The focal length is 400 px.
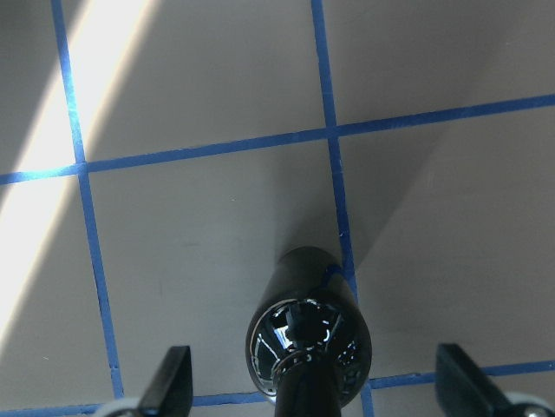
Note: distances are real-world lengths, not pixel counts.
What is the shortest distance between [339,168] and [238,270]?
13.4cm

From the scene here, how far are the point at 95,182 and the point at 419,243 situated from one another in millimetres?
309

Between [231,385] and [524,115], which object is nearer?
[524,115]

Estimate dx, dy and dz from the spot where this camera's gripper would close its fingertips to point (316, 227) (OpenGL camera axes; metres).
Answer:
(0.020, 0.040, -0.211)

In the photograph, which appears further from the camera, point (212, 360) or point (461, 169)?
point (212, 360)

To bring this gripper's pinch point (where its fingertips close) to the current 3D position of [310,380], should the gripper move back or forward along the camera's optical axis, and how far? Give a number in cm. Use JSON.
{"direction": "forward", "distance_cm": 2.3}

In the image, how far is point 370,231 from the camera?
0.369 meters

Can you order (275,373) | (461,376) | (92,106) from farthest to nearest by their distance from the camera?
1. (92,106)
2. (275,373)
3. (461,376)

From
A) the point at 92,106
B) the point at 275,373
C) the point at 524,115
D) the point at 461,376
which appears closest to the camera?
the point at 461,376

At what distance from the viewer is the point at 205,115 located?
1.215ft

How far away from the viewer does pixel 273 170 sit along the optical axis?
1.215 ft

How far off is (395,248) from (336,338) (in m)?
0.173

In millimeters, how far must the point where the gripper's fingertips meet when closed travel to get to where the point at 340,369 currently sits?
59

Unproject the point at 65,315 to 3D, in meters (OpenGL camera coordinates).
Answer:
(-0.213, -0.107, -0.395)

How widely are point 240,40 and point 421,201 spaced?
0.219 m

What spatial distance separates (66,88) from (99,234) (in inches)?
5.55

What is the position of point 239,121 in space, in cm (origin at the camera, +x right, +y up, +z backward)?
(-3.8, 7.9, -36.9)

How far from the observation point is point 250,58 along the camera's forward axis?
364mm

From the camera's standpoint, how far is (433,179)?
14.22 inches

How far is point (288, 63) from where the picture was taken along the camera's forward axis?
36.2 cm

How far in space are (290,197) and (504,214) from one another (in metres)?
0.192

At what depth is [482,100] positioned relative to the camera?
353 mm

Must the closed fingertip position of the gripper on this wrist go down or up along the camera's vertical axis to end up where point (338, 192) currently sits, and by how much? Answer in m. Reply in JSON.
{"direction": "up", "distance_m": 0.072}

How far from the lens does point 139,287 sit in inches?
15.27

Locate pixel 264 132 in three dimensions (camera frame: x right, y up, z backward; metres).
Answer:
(-0.016, 0.069, -0.368)

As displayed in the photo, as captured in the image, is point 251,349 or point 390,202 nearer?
point 251,349

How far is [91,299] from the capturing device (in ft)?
1.287
